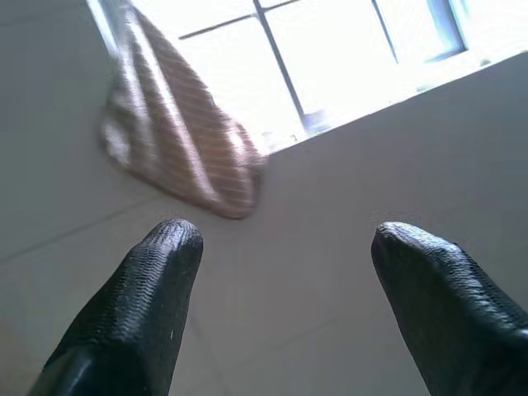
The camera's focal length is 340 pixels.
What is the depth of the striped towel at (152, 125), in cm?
49.3
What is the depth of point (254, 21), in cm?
56.5
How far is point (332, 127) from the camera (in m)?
0.511
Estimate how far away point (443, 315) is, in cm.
6.7
